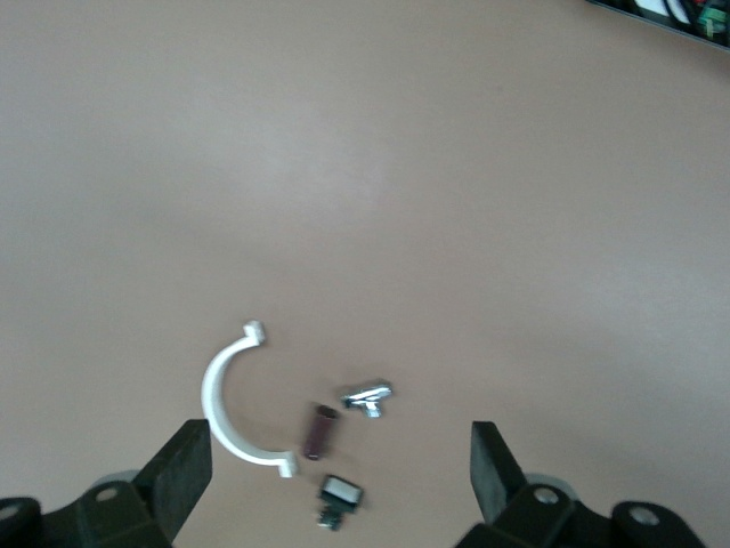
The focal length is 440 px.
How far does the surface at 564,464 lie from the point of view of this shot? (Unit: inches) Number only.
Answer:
20.2
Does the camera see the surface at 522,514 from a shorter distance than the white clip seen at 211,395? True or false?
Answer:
True.
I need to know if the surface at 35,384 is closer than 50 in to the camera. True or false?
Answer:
True.
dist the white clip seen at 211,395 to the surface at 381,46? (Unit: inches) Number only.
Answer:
18.9
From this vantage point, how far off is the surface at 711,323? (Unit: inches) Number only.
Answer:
18.8
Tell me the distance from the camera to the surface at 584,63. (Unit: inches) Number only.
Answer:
19.0
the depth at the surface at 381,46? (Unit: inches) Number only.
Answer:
20.4
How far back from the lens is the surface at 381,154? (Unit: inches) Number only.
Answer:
20.7
